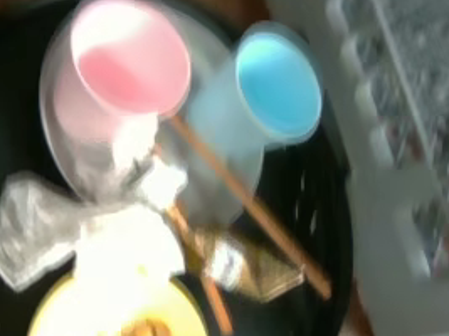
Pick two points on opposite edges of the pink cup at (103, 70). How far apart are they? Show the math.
Actual size ~ 8.3 cm
Opposite edges: (56, 72), (191, 68)
Size in the image = sqrt((191 - 56)**2 + (72 - 68)**2) = 135 px
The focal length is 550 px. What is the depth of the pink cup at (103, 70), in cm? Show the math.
Distance from the camera = focal length * actual size / size in the image = 550 * 8.3 / 135 = 33.8 cm
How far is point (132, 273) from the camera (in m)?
0.339
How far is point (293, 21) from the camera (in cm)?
50.6
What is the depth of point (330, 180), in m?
0.487
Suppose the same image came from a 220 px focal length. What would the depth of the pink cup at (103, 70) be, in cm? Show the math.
Distance from the camera = focal length * actual size / size in the image = 220 * 8.3 / 135 = 13.5 cm
